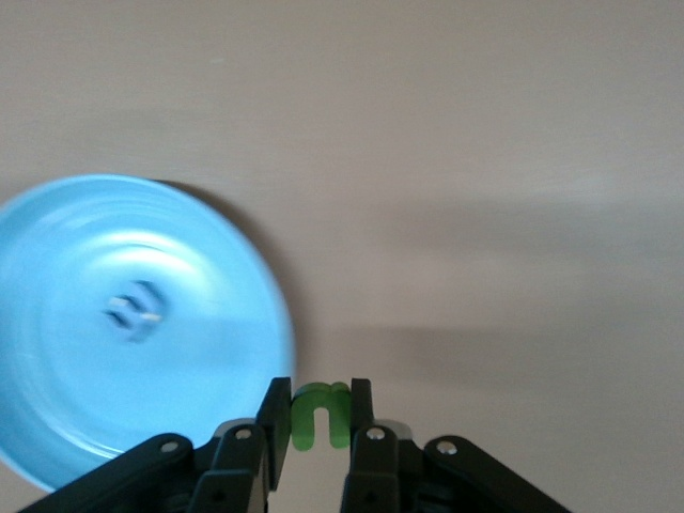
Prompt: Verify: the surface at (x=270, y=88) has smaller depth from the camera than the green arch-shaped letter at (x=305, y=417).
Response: no

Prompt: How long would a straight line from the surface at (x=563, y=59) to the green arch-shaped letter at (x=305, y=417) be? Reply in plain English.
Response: Just about 231 mm.

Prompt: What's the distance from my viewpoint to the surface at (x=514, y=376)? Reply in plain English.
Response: Maybe 251 mm.

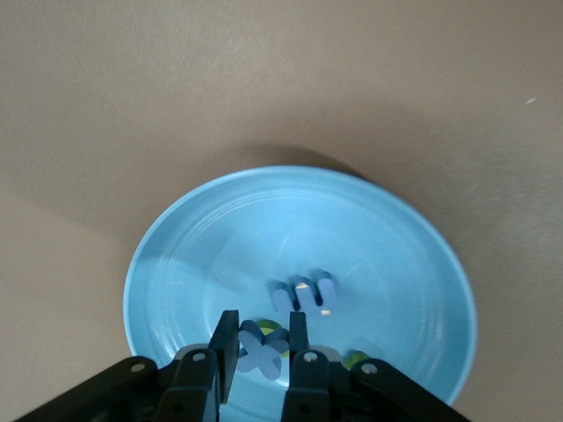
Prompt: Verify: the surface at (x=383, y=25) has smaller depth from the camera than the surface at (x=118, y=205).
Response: yes

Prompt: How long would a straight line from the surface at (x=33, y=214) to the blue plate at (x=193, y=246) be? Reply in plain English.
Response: Just about 112 mm.

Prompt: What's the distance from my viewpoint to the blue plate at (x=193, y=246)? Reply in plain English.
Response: Maybe 200 mm.

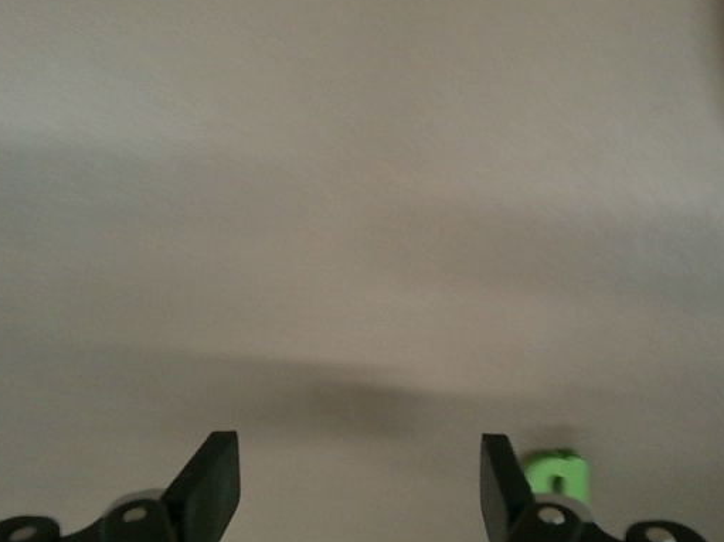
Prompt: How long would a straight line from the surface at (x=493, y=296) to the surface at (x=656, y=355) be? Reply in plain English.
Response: Just about 71 mm.

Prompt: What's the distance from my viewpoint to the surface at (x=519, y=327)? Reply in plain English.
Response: Maybe 212 mm.

